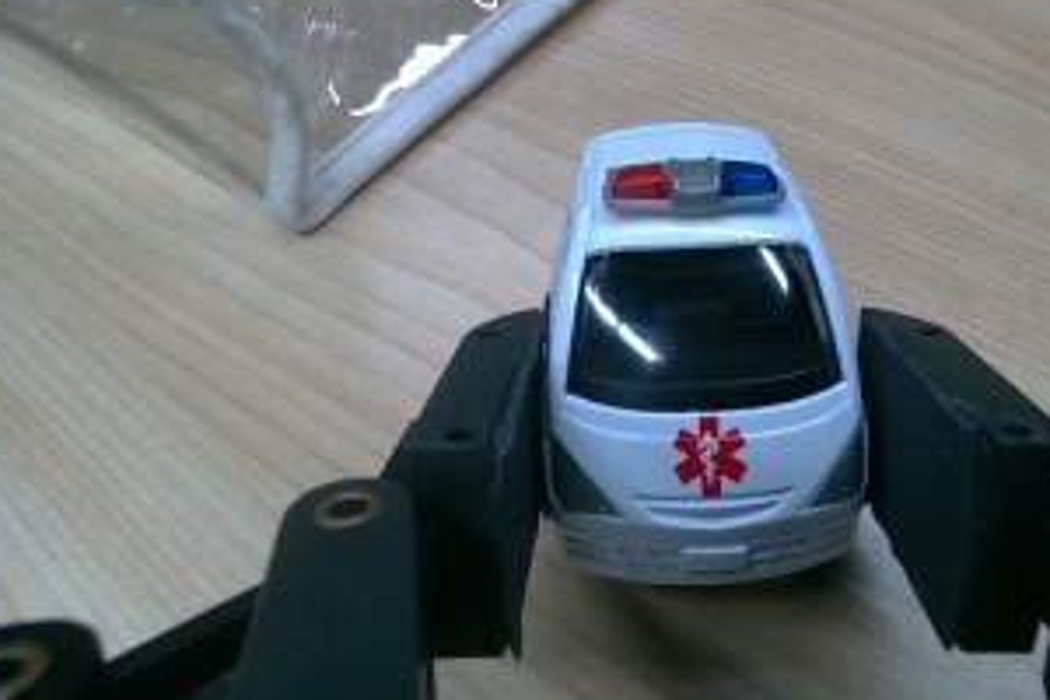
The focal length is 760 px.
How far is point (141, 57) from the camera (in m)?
0.20
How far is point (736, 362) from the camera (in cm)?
8.3
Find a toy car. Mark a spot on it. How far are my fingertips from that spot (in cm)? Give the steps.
Where the fingertips would meet: at (696, 359), depth ≈ 11.2 cm
Toy car: at (705, 351), depth ≈ 8.3 cm
Ahead = object depth − fingertip depth = 8.3 − 11.2 = -2.9 cm
Right of the fingertips ≈ -0.1 cm
Down from the fingertips ≈ -0.2 cm
Total distance = √(ahead² + right² + down²) = √((-2.9)² + (-0.1)² + (-0.2)²) = 2.9 cm
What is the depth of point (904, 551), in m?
0.08
